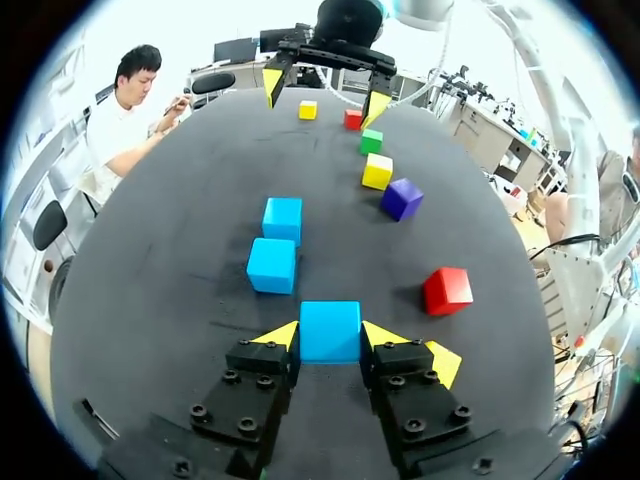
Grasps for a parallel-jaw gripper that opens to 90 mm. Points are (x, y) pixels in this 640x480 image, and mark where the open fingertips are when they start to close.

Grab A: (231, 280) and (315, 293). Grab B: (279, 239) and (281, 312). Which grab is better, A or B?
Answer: A

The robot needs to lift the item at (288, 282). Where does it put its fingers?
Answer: [[242, 270], [307, 275]]

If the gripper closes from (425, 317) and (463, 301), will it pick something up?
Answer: Yes

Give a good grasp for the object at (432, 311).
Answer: [[432, 263], [450, 333]]

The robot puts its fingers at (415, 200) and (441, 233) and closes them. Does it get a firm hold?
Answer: No

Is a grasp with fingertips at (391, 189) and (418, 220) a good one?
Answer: Yes

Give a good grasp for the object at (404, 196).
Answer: [[372, 187], [411, 232]]

